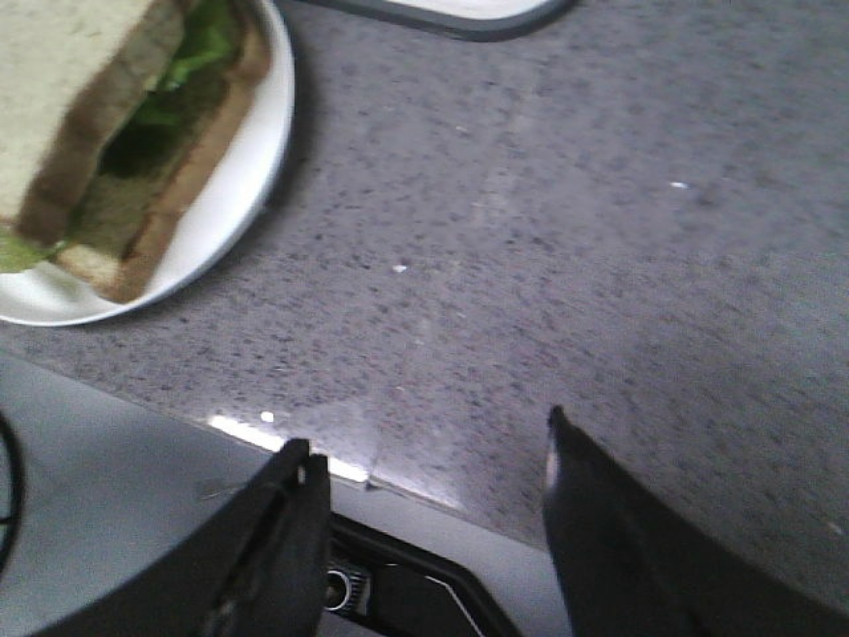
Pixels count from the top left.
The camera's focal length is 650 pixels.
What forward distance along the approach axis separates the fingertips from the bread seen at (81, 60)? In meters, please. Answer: Roughly 0.149 m.
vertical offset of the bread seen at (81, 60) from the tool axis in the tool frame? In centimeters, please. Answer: 6.9 cm up.
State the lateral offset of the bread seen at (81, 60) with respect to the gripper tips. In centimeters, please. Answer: 12.4 cm to the left.
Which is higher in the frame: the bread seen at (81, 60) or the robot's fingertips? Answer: The bread seen at (81, 60).
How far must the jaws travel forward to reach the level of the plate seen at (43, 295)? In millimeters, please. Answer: Roughly 171 mm.
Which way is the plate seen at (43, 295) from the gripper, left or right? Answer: Left.
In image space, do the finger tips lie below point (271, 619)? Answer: No.
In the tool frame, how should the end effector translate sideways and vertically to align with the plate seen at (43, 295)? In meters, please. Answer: 0.168 m to the left / 0.027 m down.
